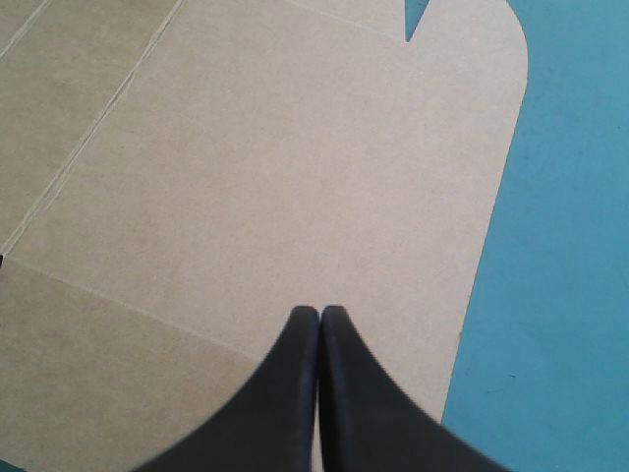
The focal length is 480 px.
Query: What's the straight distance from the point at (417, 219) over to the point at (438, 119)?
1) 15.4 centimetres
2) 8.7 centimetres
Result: 2)
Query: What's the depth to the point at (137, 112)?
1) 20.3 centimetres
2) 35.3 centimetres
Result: 2)
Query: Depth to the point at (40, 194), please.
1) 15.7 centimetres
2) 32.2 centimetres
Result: 2)
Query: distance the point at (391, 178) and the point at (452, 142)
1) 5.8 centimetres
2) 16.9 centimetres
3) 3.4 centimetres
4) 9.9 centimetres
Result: 1)
